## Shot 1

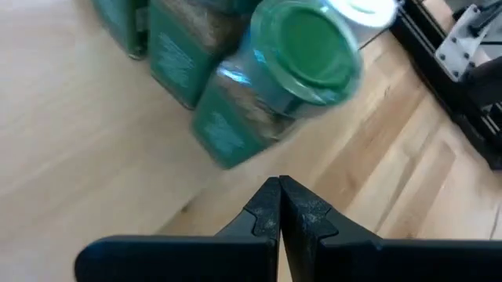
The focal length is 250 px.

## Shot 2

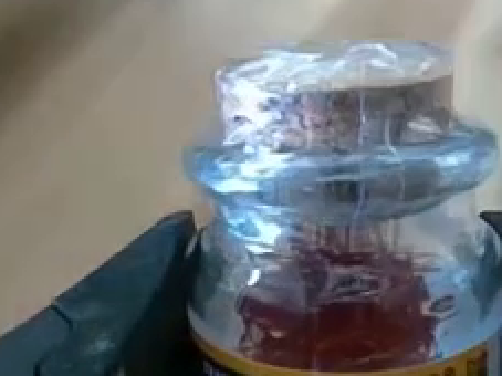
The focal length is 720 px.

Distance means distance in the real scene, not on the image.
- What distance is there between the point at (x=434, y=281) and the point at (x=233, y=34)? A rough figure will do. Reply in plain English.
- Straight-line distance, the point at (x=434, y=281) to the point at (x=233, y=34): 8 inches.
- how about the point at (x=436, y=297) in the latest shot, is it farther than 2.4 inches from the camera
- yes
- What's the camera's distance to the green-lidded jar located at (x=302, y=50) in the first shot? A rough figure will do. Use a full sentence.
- The distance between the lens and the green-lidded jar located at (x=302, y=50) in the first shot is 3 inches.
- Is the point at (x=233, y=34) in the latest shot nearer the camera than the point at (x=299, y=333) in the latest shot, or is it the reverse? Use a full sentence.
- Between the point at (x=233, y=34) in the latest shot and the point at (x=299, y=333) in the latest shot, the one that comes first in depth is the point at (x=299, y=333) in the latest shot.
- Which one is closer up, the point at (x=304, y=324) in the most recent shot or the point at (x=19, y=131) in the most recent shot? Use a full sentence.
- Comparing the point at (x=304, y=324) in the most recent shot and the point at (x=19, y=131) in the most recent shot, the smaller distance from the camera belongs to the point at (x=304, y=324) in the most recent shot.
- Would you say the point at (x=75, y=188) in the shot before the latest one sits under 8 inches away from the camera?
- yes
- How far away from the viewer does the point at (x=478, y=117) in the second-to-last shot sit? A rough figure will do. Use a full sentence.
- The camera depth at the point at (x=478, y=117) in the second-to-last shot is 14 inches.
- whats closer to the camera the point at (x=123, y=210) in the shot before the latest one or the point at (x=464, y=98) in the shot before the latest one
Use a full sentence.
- For the point at (x=123, y=210) in the shot before the latest one versus the point at (x=464, y=98) in the shot before the latest one, closer to the camera is the point at (x=123, y=210) in the shot before the latest one.
